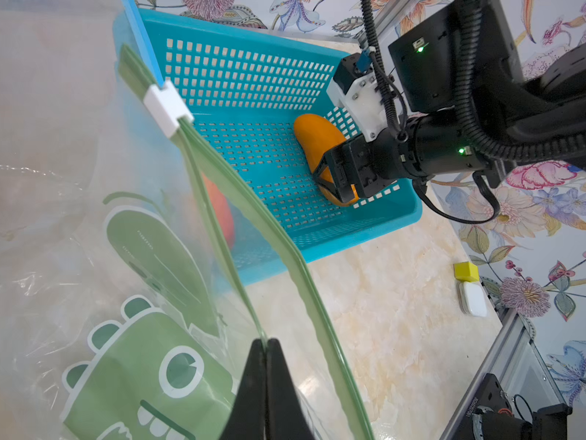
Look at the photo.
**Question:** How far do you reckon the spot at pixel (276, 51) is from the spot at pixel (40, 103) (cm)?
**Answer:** Close to 27.6 cm.

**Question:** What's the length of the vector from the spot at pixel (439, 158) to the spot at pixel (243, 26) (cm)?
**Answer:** Somewhere around 44.4 cm.

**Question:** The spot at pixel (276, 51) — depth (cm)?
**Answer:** Around 31.5 cm.

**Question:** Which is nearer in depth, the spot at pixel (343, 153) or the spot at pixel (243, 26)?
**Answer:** the spot at pixel (343, 153)

